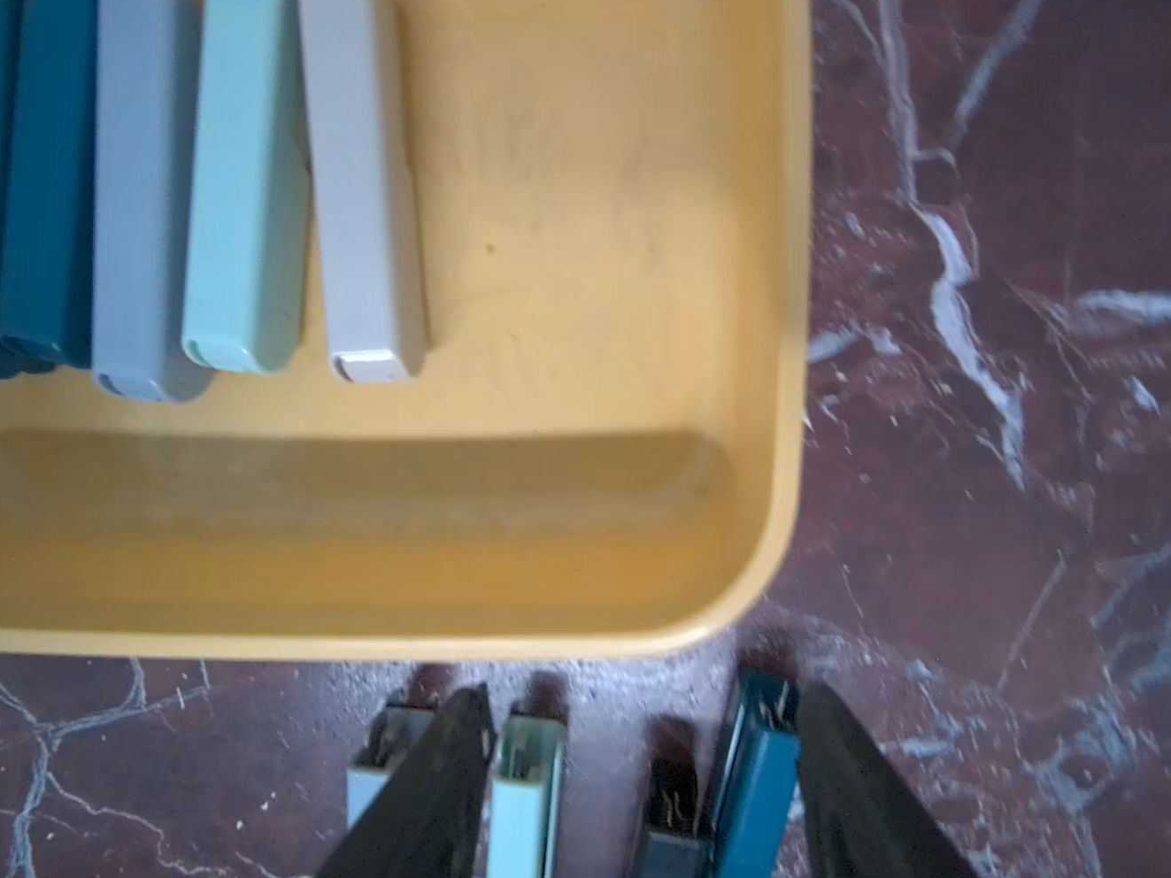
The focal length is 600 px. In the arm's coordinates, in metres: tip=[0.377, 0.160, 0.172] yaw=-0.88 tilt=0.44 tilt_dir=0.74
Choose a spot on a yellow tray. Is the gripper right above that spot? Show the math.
Yellow tray: at (537, 504)
Going straight down, the gripper lands at: (649, 497)
Gap right in the image: about -0.046 m
Gap up in the image: about -0.004 m
Image right, in the arm's axes = (cos(yaw), sin(yaw)) = (cos(-0.88), sin(-0.88)) = (0.637, -0.771)
Image up, in the arm's axes = (-sin(yaw), cos(yaw)) = (0.771, 0.637)
Move = gap right * image right + gap up * image up = -0.046 * (0.637, -0.771) + (-0.004) * (0.771, 0.637) = (-0.032, 0.033) m
New position = tip + move = (0.377, 0.160) + (-0.032, 0.033) = (0.345, 0.193) m
Distance to move = sqrt((-0.032)^2 + 0.033^2) = 0.046 m
Lined up (within 0.02 m)? 0.046 >= 0.02, so no
